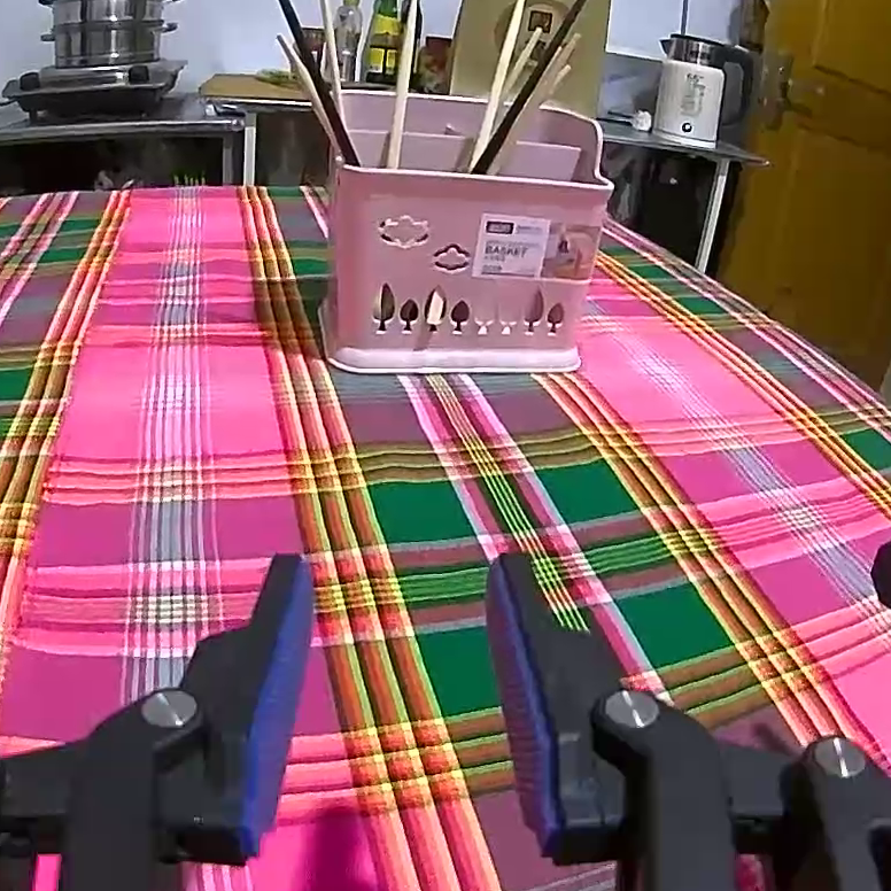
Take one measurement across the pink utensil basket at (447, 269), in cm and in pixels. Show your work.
Real size ≈ 14.4 cm
Edge pixels: (329, 229), (597, 246)
Size in the image = √((597 − 329)² + (246 − 229)²) = 269 px
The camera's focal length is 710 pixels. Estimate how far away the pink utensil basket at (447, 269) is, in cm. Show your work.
Depth = focal length × real size / size in the image = 710 × 14.4 / 269 = 38.0 cm
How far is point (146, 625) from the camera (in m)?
0.215
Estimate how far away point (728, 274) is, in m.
1.577
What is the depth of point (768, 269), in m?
1.593
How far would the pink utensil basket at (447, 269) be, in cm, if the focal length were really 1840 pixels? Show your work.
Depth = focal length × real size / size in the image = 1840 × 14.4 / 269 = 98.5 cm
